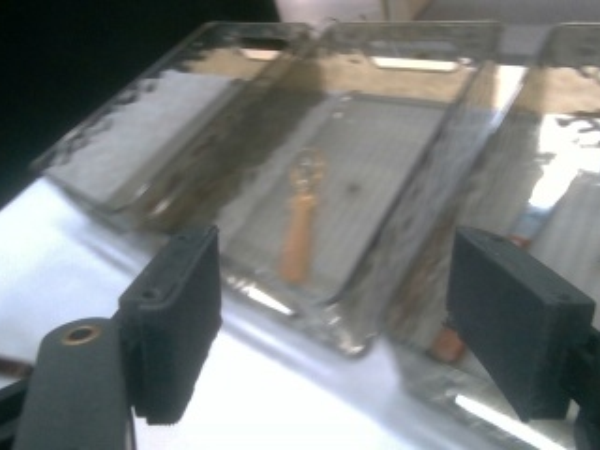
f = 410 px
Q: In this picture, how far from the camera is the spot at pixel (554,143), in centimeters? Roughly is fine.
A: 31 centimeters
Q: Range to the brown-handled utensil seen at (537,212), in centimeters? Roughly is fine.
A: 28 centimeters
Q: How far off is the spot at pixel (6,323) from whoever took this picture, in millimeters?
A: 364 millimeters
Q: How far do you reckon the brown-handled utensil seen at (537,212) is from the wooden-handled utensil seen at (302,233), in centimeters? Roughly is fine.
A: 17 centimeters
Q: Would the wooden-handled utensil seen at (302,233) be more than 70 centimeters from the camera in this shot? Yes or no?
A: No
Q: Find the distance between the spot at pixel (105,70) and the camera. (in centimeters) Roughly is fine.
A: 85 centimeters
